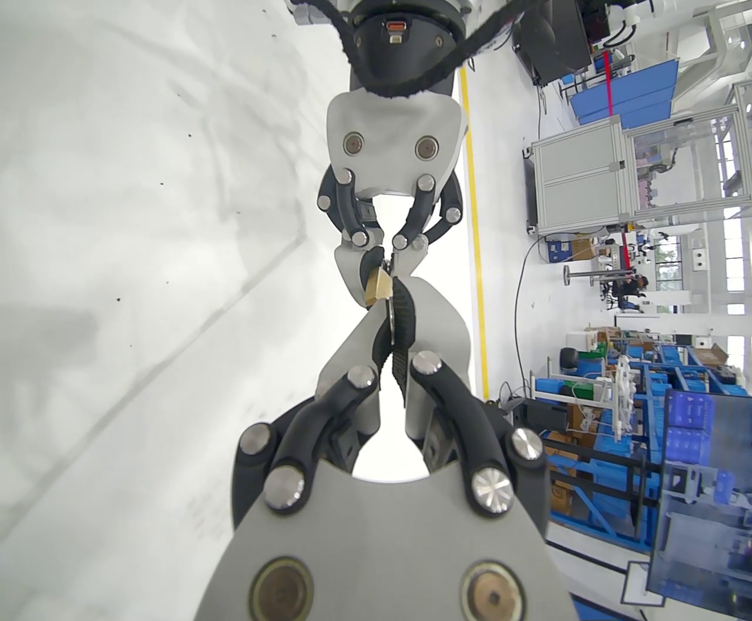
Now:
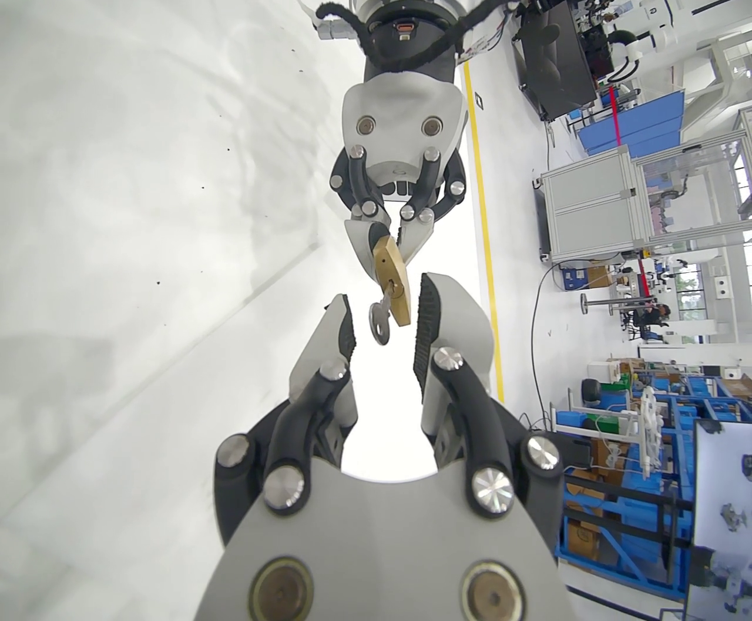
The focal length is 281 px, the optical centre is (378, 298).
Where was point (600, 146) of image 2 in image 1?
[592, 114]
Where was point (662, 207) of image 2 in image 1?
[649, 180]
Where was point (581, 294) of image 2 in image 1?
[565, 266]
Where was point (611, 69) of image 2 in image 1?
[607, 33]
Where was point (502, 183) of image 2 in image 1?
[491, 152]
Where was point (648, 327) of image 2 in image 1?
[626, 297]
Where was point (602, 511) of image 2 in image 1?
[576, 471]
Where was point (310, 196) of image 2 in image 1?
[292, 189]
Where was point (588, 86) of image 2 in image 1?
[583, 50]
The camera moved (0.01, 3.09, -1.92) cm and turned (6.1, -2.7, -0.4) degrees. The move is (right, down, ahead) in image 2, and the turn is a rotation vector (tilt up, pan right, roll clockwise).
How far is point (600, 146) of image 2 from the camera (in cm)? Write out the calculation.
Match in image 1: (592, 114)
Lens distortion: too large to triangulate
Estimated depth: about 548.8 cm
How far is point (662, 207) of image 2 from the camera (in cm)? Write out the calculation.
Match in image 1: (649, 180)
Lens distortion: too large to triangulate
Estimated depth: about 229.2 cm
